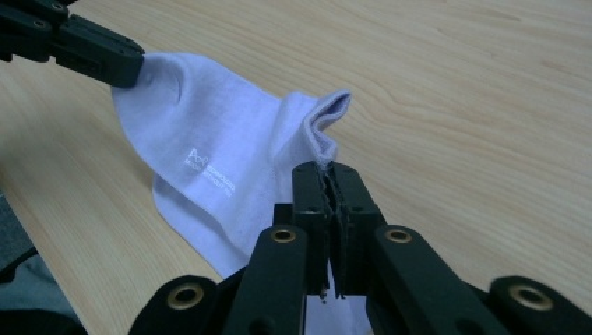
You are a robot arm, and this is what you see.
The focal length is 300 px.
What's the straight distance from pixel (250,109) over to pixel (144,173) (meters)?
0.103 meters
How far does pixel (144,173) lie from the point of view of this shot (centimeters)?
22.8 centimeters
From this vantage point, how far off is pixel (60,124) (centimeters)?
27.3 centimeters
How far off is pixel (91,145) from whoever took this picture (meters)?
0.252 meters
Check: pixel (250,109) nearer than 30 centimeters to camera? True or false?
true
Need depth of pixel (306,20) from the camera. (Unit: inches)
12.7 inches
